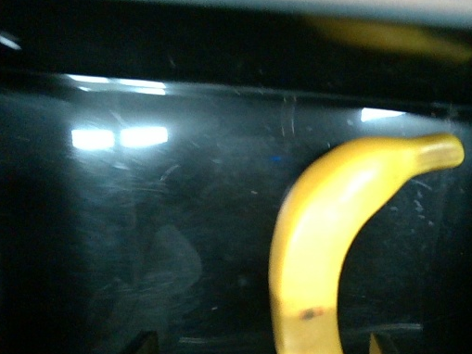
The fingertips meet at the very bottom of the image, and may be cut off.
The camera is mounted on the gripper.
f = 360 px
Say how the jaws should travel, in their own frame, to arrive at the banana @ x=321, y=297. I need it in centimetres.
The TCP reaches the banana @ x=321, y=297 after a tool-frame translation of 2.7 centimetres right, 2.3 centimetres up and 1.0 centimetres forward.

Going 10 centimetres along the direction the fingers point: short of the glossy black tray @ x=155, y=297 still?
no

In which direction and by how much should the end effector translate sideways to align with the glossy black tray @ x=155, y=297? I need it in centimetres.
For the glossy black tray @ x=155, y=297: 6.9 centimetres left.

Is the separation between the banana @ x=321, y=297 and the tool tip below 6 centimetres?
yes

